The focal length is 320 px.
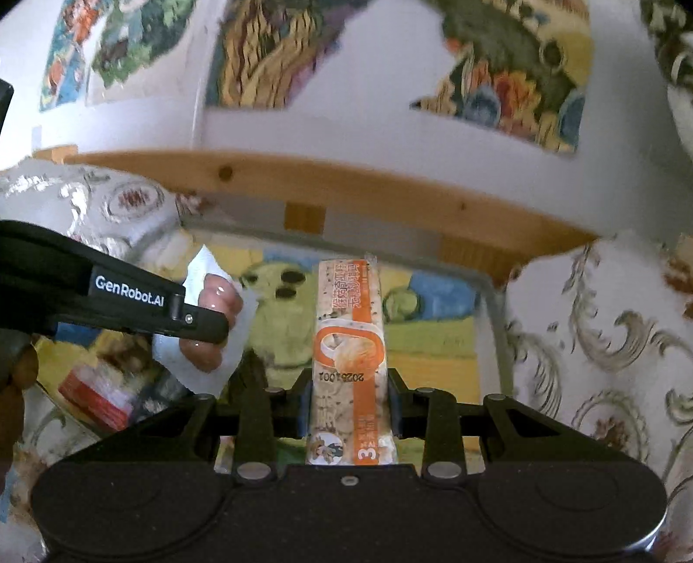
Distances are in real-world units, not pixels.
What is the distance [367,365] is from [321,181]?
0.278m

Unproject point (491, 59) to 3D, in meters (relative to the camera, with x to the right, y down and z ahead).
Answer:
(0.188, -0.295, 0.323)

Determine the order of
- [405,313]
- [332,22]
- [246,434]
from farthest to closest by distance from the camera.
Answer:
1. [332,22]
2. [405,313]
3. [246,434]

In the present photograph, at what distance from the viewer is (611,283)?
0.717 ft

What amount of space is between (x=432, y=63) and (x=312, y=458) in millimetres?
437

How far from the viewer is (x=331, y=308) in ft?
0.507

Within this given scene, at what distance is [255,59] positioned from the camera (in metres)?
0.367

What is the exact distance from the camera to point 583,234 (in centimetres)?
32.4

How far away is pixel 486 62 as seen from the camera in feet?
1.073

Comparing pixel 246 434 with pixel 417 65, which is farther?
pixel 417 65

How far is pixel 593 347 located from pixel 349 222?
0.940ft

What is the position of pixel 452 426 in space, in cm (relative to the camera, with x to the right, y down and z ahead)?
(2.6, 3.5, 7.1)

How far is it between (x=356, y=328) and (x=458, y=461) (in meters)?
0.091

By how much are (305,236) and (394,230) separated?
0.342 feet

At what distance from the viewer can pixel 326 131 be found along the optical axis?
15.71 inches

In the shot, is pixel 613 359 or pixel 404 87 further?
pixel 404 87

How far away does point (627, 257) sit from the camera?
222mm

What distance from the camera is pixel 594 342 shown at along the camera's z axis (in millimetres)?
202

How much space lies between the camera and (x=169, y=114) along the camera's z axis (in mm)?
409

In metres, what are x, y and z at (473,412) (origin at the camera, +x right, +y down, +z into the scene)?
(0.037, 0.038, 0.084)

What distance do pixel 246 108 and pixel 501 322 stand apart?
16.33 inches

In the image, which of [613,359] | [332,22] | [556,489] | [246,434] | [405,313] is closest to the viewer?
[556,489]

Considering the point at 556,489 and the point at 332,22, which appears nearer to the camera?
the point at 556,489
